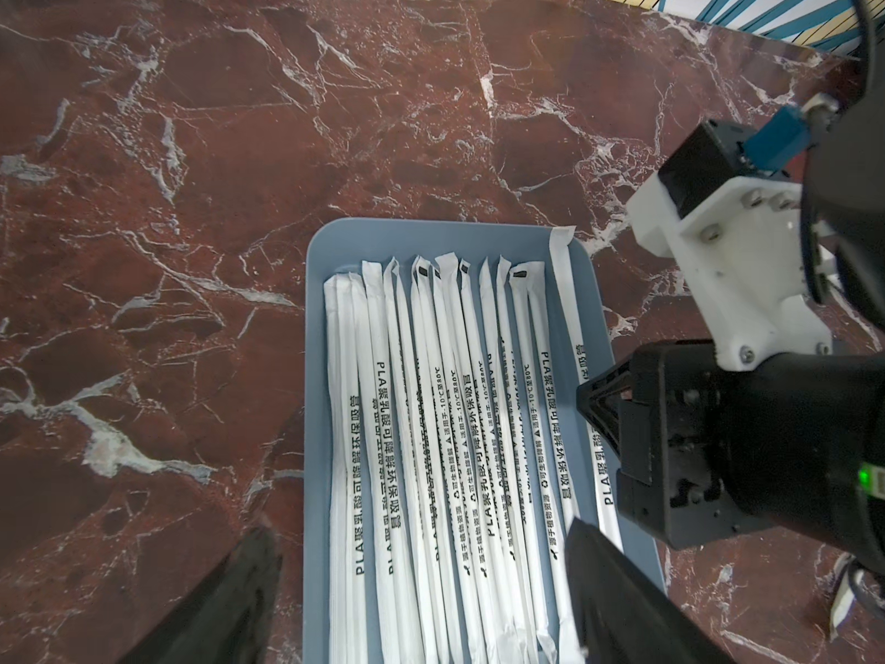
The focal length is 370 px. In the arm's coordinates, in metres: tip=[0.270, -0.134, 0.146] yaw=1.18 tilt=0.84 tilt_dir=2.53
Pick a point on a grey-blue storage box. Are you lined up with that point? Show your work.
Grey-blue storage box: at (351, 240)
Going straight down, the gripper lands at: (369, 504)
Gap right in the image ~ -0.020 m
Gap up in the image ~ 0.143 m
Image right, in the arm's axes = (cos(yaw), sin(yaw)) = (cos(1.18), sin(1.18)) = (0.381, 0.925)
Image up, in the arm's axes = (-sin(yaw), cos(yaw)) = (-0.925, 0.381)
Move = gap right * image right + gap up * image up = -0.020 * (0.381, 0.925) + 0.143 * (-0.925, 0.381) = (-0.140, 0.036) m
Goal = tip + move = (0.270, -0.134) + (-0.140, 0.036) = (0.130, -0.098) m
Length of the move = sqrt((-0.140)**2 + 0.036**2) = 0.145 m
Lined up (within 0.02 m)? 0.145 >= 0.02, so no
